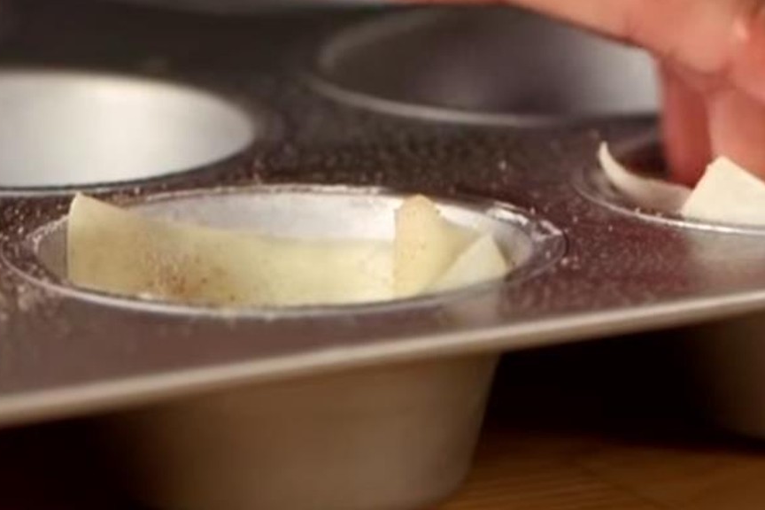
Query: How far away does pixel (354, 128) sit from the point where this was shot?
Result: 0.576 m
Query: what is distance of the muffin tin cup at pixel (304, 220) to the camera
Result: 0.525 m
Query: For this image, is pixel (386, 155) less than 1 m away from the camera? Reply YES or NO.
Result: YES
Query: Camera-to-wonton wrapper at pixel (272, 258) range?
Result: 0.514 m
